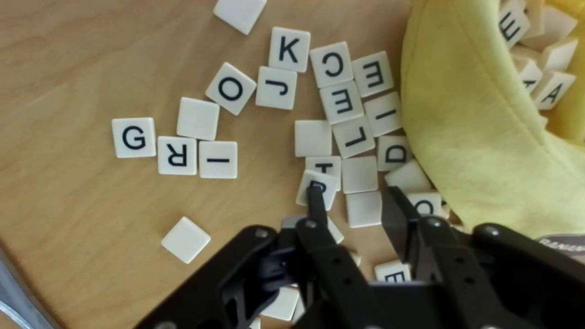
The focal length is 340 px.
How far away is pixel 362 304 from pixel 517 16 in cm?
15.4

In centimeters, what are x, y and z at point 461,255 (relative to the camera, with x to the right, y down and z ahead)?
(4.9, 2.6, 9.8)

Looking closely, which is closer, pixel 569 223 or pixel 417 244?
pixel 417 244

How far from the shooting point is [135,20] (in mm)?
158

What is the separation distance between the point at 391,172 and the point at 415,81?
0.05 meters

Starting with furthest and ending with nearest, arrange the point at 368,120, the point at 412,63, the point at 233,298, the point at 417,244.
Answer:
the point at 368,120, the point at 412,63, the point at 417,244, the point at 233,298

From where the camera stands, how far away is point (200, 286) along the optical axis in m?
0.09

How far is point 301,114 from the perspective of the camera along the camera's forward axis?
0.568ft

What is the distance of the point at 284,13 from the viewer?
16.3 cm

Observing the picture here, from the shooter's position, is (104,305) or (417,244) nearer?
(417,244)

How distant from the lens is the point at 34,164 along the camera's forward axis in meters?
0.17

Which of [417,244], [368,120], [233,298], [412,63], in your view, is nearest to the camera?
[233,298]

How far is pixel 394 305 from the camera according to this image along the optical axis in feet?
0.28

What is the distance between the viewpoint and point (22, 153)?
16.5 centimetres

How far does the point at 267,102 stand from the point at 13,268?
156 mm

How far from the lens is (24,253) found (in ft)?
0.57

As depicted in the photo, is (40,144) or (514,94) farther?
(40,144)

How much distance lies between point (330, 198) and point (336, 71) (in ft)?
0.21

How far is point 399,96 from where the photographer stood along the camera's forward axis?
0.570 ft

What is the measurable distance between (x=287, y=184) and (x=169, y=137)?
0.07 meters

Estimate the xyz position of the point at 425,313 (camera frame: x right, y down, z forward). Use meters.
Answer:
(0.033, 0.037, 0.084)

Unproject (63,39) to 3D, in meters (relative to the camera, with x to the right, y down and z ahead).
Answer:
(-0.108, -0.060, 0.157)

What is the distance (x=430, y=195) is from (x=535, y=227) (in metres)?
0.05
